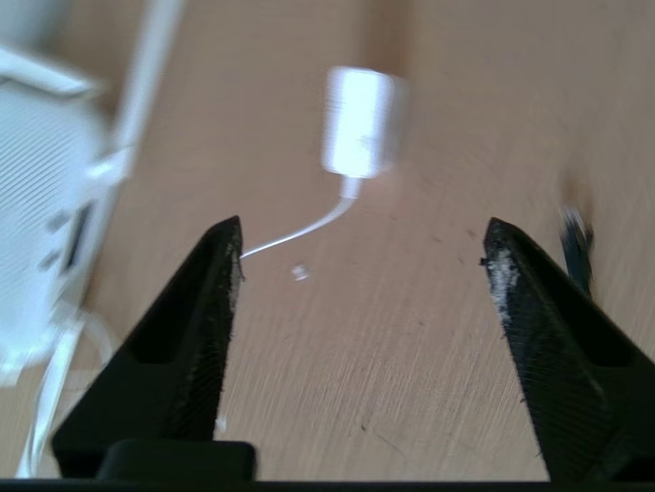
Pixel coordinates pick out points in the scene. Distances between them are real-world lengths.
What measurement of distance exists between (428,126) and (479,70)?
44 mm

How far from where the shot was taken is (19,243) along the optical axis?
361mm

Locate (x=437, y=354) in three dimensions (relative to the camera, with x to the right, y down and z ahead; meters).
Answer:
(0.069, 0.068, 0.280)

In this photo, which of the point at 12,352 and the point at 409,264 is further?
the point at 12,352

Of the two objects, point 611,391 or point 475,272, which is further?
point 475,272

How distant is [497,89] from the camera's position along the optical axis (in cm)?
27.0

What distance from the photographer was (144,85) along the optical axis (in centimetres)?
34.9

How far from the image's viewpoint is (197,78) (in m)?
0.346

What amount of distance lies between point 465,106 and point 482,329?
0.449 feet

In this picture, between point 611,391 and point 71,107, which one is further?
point 71,107

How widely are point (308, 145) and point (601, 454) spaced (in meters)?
0.270

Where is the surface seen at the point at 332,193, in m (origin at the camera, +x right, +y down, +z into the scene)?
(0.003, -0.036, 0.305)

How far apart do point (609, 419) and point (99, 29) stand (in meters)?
0.448

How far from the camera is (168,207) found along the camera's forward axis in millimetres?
352

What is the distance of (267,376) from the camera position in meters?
0.319

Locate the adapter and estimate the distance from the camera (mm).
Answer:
[359,124], 268 mm

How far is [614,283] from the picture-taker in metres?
0.247

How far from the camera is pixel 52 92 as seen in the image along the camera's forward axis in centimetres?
35.1

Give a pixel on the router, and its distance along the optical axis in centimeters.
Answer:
[26, 205], 35.8 centimeters
